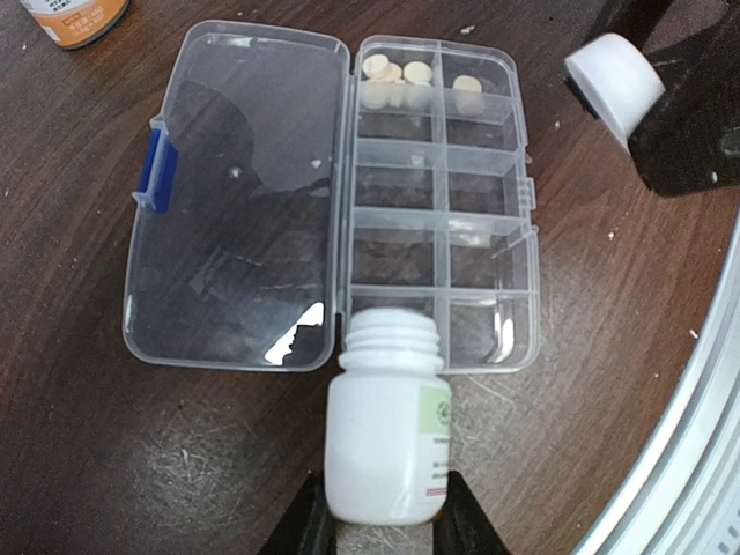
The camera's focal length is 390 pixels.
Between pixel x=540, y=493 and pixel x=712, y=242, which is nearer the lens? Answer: pixel x=540, y=493
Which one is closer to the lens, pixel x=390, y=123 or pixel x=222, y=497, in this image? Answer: pixel x=222, y=497
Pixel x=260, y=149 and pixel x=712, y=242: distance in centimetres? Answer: 22.5
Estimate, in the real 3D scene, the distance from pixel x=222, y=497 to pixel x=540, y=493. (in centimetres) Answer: 12.3
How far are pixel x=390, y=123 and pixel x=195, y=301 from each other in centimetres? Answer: 10.1
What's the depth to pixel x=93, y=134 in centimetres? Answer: 13.8
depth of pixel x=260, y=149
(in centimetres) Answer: 14.2
